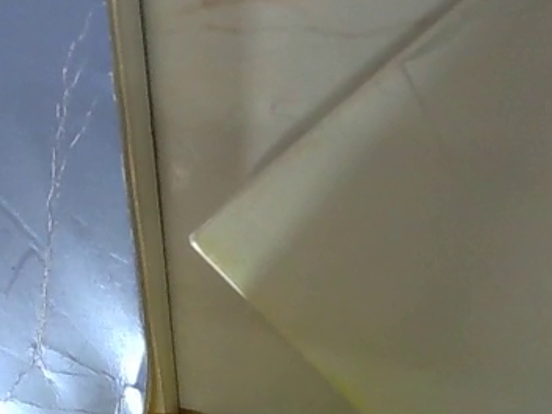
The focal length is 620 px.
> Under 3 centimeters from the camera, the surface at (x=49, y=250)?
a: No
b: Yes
a
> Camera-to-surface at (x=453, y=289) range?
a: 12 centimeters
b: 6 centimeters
b
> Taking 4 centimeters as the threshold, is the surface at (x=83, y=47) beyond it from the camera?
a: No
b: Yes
b
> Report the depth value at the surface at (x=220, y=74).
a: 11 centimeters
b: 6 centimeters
b
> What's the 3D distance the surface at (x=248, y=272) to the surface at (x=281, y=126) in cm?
2 centimeters.
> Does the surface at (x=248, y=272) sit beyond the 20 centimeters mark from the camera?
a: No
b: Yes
a
